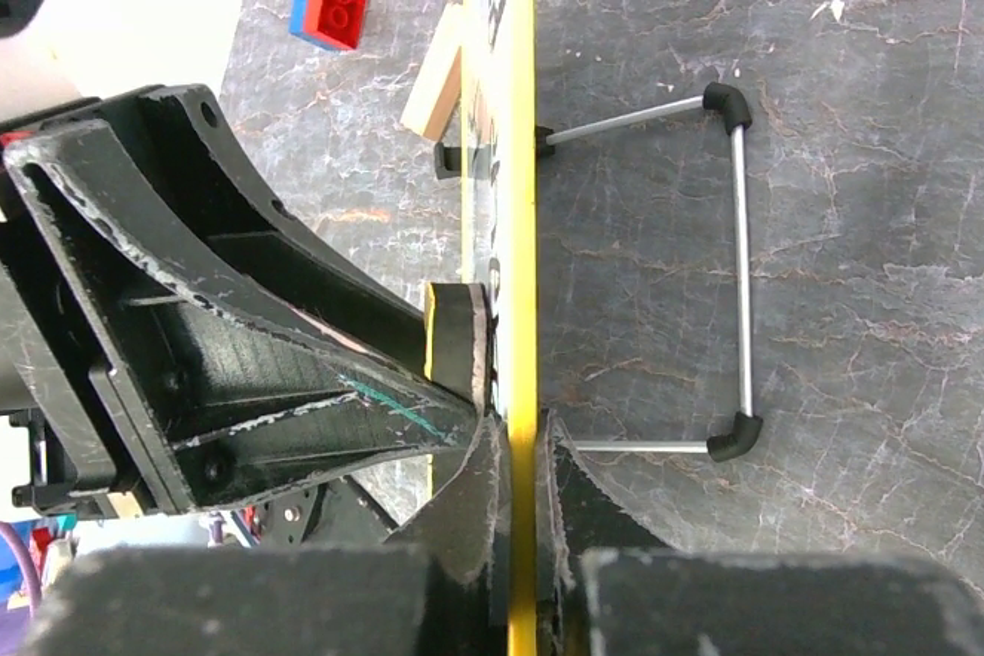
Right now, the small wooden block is 11 inches from the gripper tips.
